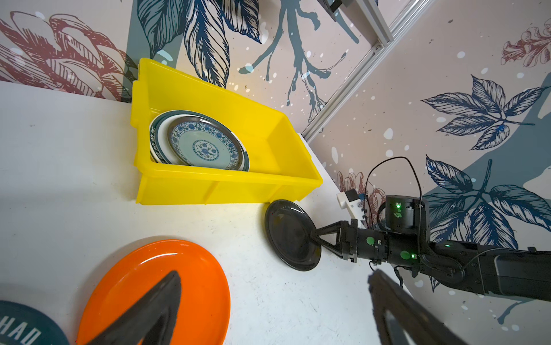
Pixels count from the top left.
- Does going left move the gripper toward the orange plate at (203, 312)?
- yes
- Is the yellow plastic bin at (259, 186) at a distance of at most 13 cm from the gripper's fingertips, in a straight line?
- no
- relative to the yellow plastic bin at (259, 186), is the orange plate at (203, 312) down or up in the photo
- down
